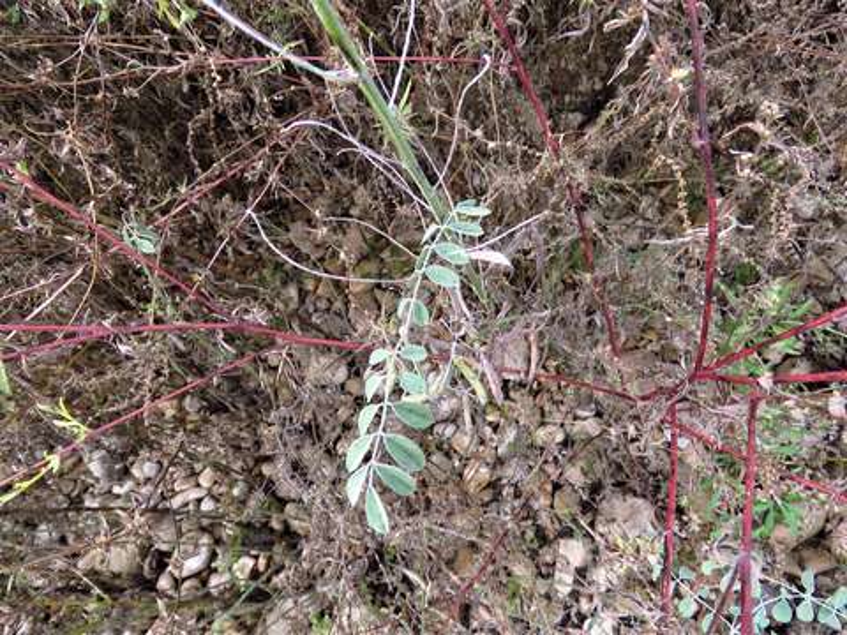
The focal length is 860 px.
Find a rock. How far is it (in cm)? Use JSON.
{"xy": [625, 517], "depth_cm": 69.2}
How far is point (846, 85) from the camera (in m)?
0.650
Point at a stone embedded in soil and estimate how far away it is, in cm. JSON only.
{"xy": [569, 563], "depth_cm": 69.2}
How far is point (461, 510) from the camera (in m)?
0.698
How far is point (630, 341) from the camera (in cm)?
71.5
